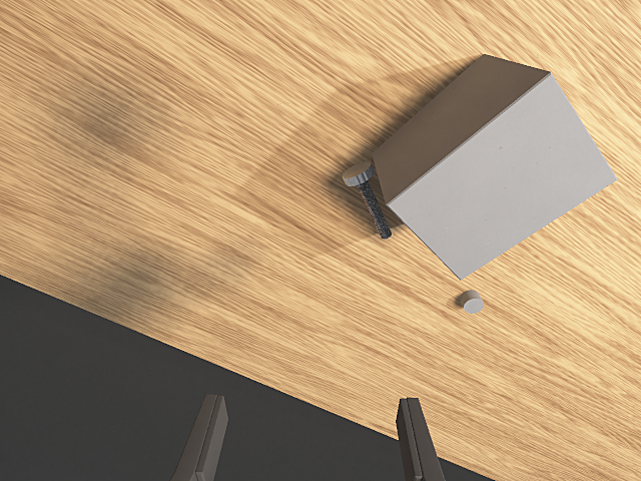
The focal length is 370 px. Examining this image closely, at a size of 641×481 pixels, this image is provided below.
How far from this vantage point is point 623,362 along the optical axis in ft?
1.321

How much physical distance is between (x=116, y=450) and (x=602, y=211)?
2452 millimetres

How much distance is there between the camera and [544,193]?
0.670 feet

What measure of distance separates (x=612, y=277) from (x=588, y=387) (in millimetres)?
162

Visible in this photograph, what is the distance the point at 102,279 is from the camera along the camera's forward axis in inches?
14.28

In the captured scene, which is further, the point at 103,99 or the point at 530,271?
the point at 530,271

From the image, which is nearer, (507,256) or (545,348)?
(507,256)

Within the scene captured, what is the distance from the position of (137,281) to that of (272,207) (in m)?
0.161

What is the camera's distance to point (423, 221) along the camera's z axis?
21.6 centimetres

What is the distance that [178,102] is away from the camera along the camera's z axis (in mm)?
273

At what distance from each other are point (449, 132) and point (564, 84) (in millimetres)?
119

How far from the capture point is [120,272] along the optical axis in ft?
1.173

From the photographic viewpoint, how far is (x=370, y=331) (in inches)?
15.32

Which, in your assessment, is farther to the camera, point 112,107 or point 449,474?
point 449,474

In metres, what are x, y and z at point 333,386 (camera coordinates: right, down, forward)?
(0.015, 0.172, 0.438)

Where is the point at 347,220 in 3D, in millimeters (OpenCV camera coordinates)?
(23, -17, 321)

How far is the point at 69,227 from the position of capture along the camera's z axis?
1.093ft
